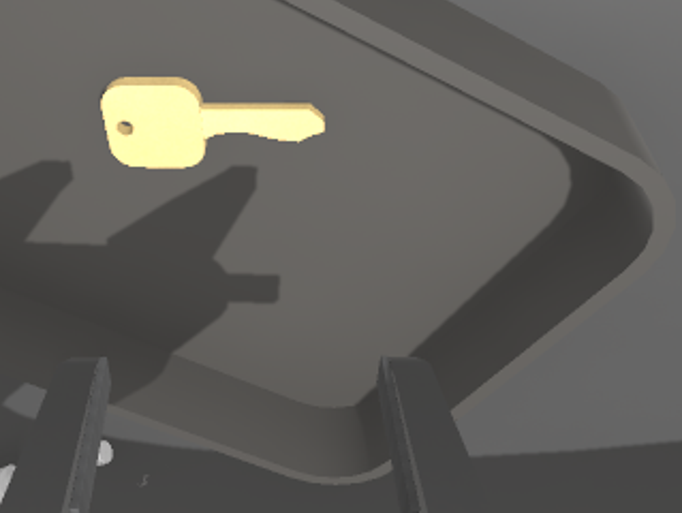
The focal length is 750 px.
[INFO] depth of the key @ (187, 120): 162 millimetres
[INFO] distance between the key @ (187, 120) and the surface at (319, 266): 56 millimetres
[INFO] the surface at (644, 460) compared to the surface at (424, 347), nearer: The surface at (424, 347)
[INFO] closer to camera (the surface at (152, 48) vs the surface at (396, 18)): The surface at (396, 18)
